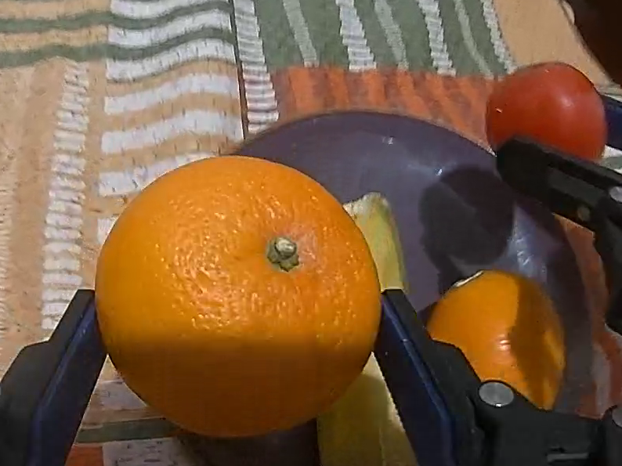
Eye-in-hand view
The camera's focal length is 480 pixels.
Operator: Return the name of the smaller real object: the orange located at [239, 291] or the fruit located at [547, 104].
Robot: The fruit.
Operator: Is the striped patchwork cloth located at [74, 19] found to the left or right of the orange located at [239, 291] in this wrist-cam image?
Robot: Left.
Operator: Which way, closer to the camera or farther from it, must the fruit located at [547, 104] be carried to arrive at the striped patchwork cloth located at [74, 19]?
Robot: Farther.
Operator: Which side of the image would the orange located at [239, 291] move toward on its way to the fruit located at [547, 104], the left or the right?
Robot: Right.
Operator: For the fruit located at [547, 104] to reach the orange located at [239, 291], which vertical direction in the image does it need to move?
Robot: Down.
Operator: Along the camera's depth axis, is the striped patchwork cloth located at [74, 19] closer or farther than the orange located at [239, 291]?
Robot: Farther.
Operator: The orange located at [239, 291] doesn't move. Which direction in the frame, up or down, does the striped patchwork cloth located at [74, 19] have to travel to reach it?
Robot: Down.
